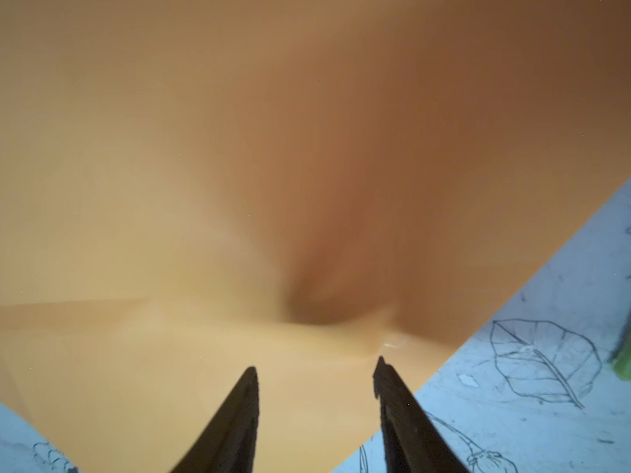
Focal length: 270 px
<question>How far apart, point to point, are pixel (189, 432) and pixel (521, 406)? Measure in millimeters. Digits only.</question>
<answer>162</answer>
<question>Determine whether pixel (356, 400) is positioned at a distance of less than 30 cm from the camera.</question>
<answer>Yes</answer>
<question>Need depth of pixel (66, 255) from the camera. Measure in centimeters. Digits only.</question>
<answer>11.6</answer>
